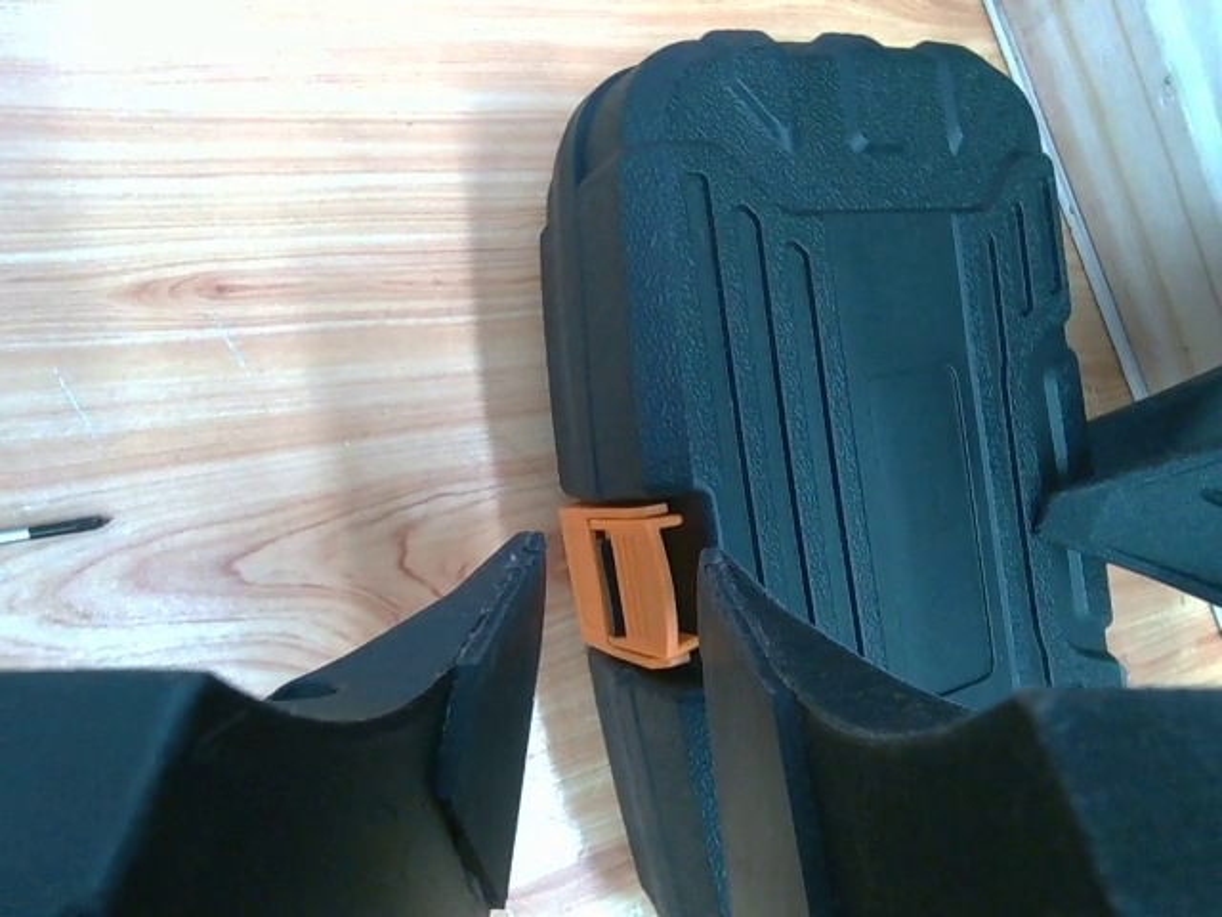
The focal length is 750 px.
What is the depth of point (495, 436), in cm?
20.6
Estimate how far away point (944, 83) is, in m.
0.185
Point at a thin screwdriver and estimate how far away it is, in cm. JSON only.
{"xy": [86, 524], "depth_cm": 16.7}
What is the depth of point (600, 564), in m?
0.176
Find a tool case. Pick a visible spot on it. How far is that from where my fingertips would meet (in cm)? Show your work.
Where the fingertips would meet: at (619, 558), depth ~ 14.9 cm
Tool case: at (812, 367), depth ~ 16.9 cm
Forward = object depth - fingertip depth = 16.9 - 14.9 = 2.0 cm
Right of the fingertips ~ 4.4 cm
Down from the fingertips ~ -4.1 cm
Straight-line distance = sqrt(forward**2 + right**2 + down**2) = sqrt(2.0**2 + 4.4**2 + (-4.1)**2) = 6.3 cm
